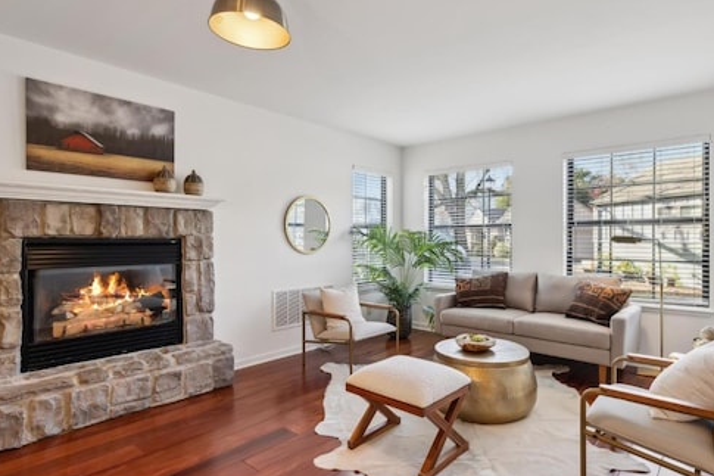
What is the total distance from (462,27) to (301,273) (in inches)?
123

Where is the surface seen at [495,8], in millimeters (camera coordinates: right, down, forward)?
(840, -1379, 2414)

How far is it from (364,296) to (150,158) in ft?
9.74

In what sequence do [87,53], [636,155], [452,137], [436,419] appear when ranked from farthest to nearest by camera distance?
[452,137] > [636,155] > [87,53] > [436,419]

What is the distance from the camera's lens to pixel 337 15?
2.58 meters

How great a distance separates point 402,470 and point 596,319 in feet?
7.90

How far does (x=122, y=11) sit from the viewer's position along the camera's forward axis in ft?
8.84

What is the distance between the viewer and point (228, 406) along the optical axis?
3337 millimetres

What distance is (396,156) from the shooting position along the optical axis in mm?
6074

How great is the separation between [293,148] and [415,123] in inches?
57.8

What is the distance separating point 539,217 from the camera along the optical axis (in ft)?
15.4

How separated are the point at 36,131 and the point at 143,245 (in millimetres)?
1086

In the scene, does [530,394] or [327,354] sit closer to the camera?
[530,394]

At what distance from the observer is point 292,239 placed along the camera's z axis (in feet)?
15.6

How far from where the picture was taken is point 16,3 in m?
2.69

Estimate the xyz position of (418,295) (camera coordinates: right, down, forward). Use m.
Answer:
(0.86, 0.77, 5.48)

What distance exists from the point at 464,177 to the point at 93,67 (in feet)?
13.5

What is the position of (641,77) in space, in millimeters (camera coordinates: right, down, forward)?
(2458, -1385, 3333)

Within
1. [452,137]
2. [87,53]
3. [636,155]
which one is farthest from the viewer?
[452,137]

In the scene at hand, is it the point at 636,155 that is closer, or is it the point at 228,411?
the point at 228,411

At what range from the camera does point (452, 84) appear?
3.67 meters

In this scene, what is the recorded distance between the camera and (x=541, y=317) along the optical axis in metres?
3.94

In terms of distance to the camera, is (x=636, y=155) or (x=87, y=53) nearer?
(x=87, y=53)
